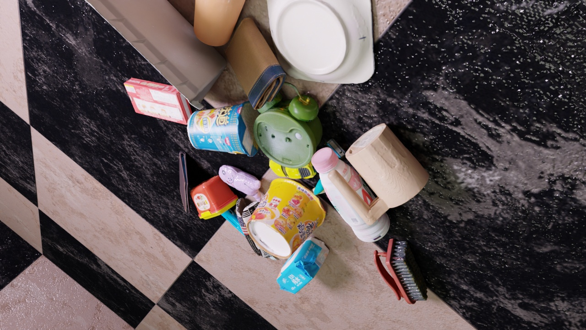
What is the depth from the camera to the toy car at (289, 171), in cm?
80.0
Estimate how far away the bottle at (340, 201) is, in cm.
71.3
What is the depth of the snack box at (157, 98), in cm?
88.2
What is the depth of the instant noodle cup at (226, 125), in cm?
75.5
